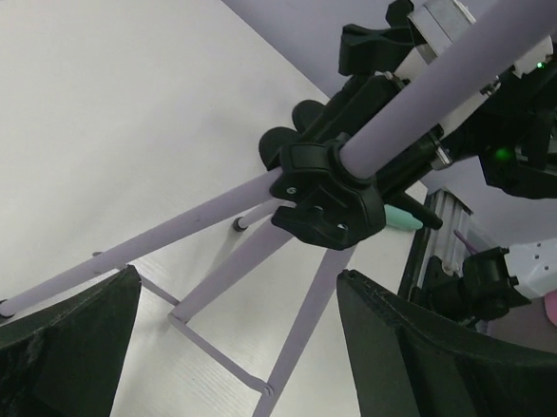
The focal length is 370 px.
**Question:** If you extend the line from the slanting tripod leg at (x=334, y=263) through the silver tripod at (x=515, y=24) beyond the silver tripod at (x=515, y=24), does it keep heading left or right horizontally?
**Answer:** right

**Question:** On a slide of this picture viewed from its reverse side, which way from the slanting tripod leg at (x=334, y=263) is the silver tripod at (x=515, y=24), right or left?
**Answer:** left

